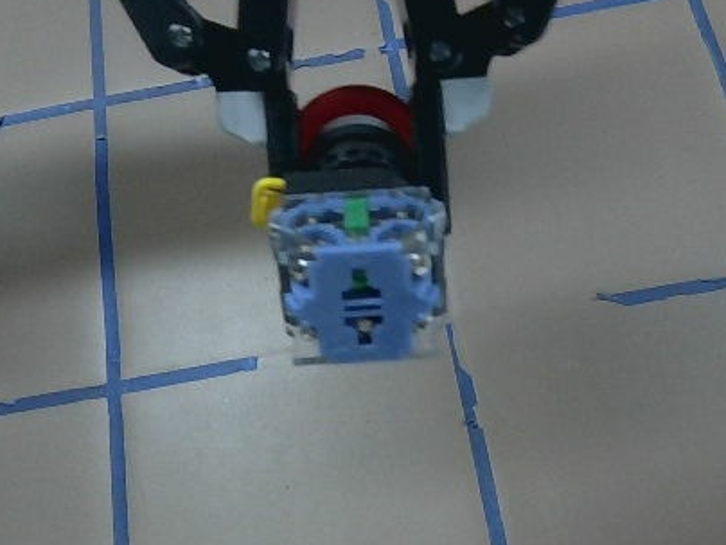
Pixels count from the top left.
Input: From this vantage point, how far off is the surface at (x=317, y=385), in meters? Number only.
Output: 0.568
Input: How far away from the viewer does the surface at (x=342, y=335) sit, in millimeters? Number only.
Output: 179
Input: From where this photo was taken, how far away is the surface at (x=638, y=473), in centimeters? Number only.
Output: 52.3
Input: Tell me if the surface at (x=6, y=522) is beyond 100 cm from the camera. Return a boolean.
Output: false
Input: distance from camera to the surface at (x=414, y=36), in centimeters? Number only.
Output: 21.1
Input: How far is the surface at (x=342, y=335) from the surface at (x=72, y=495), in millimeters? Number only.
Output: 443
